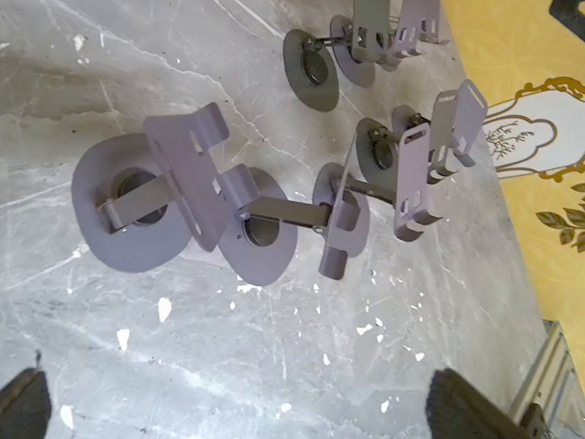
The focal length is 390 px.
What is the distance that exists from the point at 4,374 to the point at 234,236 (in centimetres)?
15.9

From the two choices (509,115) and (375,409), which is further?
(509,115)

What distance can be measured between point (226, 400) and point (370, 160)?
0.277 meters

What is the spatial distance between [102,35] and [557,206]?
2.534 feet

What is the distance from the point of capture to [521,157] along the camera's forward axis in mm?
758

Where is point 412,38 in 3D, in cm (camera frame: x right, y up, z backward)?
(12.8, 18.7, -43.6)

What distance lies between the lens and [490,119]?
76.9 cm

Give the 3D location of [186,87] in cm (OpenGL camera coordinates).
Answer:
(-8.0, 9.3, -27.9)

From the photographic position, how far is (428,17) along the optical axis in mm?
467

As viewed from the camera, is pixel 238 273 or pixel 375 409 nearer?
pixel 238 273

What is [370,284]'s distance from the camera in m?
0.408

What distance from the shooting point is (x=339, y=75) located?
1.424ft

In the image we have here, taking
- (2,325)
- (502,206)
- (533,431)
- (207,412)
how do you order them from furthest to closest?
(502,206)
(533,431)
(207,412)
(2,325)

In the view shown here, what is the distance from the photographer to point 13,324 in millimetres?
182

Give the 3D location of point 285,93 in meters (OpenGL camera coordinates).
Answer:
(-0.008, 0.112, -0.361)

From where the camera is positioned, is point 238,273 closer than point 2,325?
No

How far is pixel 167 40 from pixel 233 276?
172 mm

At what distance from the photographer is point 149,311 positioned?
23.7 centimetres

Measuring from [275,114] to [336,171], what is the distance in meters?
0.088

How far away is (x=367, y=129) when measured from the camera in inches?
17.80

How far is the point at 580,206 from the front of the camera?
0.732 m

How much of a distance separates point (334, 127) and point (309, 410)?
0.794ft

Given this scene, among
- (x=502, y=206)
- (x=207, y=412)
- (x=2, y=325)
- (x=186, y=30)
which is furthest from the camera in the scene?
(x=502, y=206)
